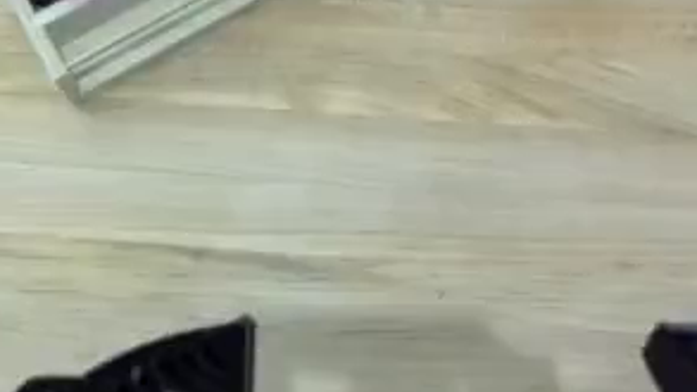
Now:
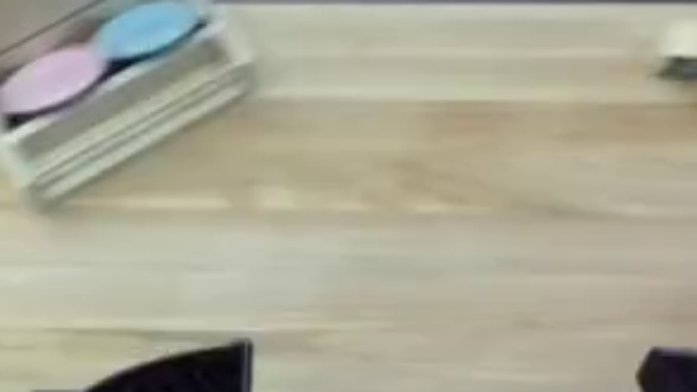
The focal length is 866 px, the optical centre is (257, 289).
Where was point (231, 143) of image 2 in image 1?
[297, 32]
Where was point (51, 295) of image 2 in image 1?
[89, 202]
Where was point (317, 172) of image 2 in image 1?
[394, 71]
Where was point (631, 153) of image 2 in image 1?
out of view
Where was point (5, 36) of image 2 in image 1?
out of view
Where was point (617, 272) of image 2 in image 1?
out of view
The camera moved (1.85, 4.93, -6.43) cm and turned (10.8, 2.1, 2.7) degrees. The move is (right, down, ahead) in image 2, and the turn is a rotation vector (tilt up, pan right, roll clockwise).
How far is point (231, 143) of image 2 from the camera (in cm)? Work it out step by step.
Same point in image 1: (297, 32)
Lens distortion: small
Corrected for the turn = (297, 32) rotated by (-10.8, -2.1, -2.7) degrees = (256, 201)
Disparity in y = 201 - 143 = 58 px
Pixels from centre = 201 - 289 = -88 px
Depth = (focal length × move down - pixels from centre × move ahead) / disparity = (866 × 4.93 - (-88) × (-6.43)) / 58 = (4269.38 - 565.84) / 58 = 3703.54 / 58 = 63.9 cm
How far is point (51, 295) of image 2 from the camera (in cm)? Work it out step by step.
Same point in image 1: (89, 202)
Lens distortion: small
Corrected for the turn = (89, 202) rotated by (-10.8, -2.1, -2.7) degrees = (56, 374)
Disparity in y = 374 - 295 = 79 px
Pixels from centre = 374 - 289 = 85 px
Depth = (focal length × move down - pixels from centre × move ahead) / disparity = (866 × 4.93 - 85 × (-6.43)) / 79 = (4269.38 - (-546.55)) / 79 = 4815.93 / 79 = 61.0 cm
